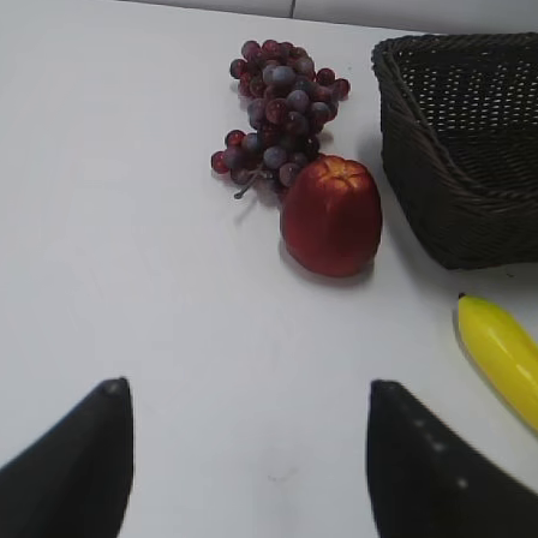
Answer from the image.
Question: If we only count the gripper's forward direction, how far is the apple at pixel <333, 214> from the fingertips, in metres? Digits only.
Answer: 0.288

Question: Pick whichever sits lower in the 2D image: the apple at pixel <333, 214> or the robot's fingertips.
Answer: the robot's fingertips

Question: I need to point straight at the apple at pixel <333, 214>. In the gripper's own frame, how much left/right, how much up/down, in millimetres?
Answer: right: 59 / down: 34

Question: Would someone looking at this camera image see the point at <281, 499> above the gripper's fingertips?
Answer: no

